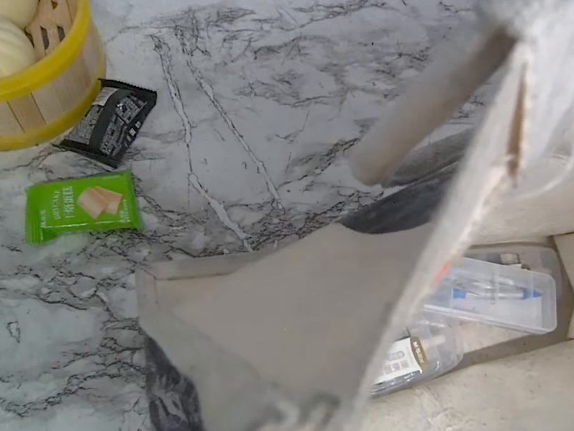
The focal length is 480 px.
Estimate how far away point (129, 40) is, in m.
0.451
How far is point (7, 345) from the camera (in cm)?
33.3
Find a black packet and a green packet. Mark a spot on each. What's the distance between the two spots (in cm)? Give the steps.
Black packet: at (110, 121), depth ≈ 38.8 cm
Green packet: at (82, 206), depth ≈ 36.4 cm
Offset across the image ≈ 6.8 cm
Depth offset = 38.8 - 36.4 = 2.4 cm
Distance = √(offset across the image² + depth offset²) = √(6.8² + 2.4²) = 7.2 cm
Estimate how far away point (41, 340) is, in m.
0.336
